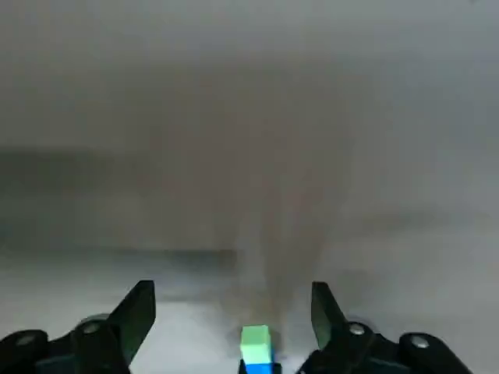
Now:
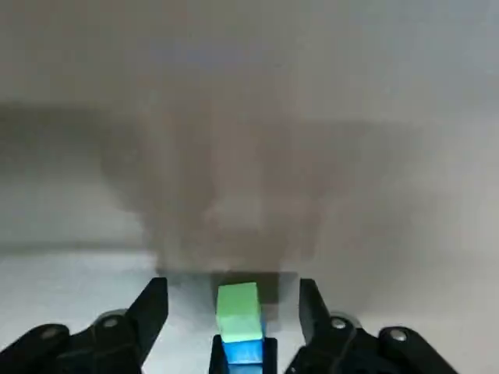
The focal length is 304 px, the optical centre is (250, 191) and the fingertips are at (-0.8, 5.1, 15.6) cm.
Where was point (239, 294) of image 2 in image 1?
[255, 330]
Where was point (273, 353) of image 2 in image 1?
[278, 371]
